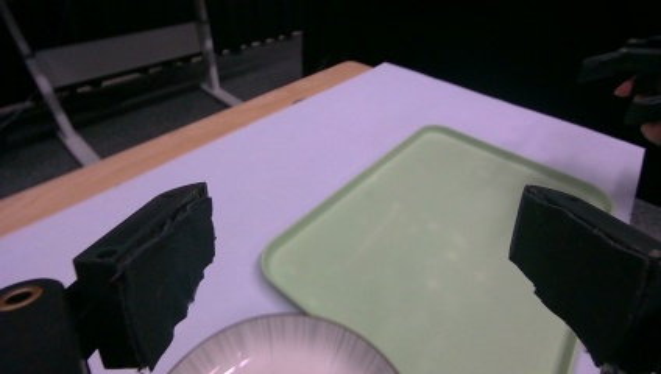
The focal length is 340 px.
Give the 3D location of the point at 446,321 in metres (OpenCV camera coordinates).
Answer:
(0.102, 0.118, 0.297)

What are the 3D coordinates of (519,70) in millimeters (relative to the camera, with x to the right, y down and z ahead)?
(529, -326, 940)

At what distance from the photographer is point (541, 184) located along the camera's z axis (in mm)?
453

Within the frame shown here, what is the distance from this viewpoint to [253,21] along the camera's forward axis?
2.430 meters

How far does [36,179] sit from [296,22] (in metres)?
2.101

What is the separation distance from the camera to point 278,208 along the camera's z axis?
1.303ft

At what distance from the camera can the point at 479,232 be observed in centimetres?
38.1

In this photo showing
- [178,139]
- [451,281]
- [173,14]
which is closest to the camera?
[451,281]

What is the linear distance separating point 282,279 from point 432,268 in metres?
0.149

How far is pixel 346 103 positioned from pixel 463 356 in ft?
1.476

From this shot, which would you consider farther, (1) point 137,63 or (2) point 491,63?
(1) point 137,63

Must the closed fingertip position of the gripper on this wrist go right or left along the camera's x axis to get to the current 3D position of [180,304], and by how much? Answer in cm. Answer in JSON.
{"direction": "left", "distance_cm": 4.5}

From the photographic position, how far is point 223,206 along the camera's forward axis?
39.3 centimetres

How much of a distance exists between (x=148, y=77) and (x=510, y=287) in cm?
234.5

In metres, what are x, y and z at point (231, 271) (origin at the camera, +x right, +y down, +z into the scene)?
(-0.096, 0.082, 0.327)

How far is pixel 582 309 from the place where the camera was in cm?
7.0

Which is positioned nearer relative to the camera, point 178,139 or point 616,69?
point 616,69

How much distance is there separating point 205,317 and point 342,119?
1.243 feet

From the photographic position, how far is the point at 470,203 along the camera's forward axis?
41.8 cm

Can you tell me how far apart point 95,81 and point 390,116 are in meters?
2.024

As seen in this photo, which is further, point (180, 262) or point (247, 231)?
point (247, 231)

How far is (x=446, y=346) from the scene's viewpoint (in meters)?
0.279

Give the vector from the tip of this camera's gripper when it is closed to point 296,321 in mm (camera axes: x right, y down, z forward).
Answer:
(-36, 96, 147)

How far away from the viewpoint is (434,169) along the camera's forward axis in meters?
0.469

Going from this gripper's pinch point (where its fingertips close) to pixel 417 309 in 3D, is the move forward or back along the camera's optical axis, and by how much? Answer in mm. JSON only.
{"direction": "forward", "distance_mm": 190}

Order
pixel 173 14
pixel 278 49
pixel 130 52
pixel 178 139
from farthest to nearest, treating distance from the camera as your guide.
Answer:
pixel 278 49 > pixel 173 14 > pixel 130 52 > pixel 178 139

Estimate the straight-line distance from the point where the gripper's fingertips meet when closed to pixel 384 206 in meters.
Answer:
0.296
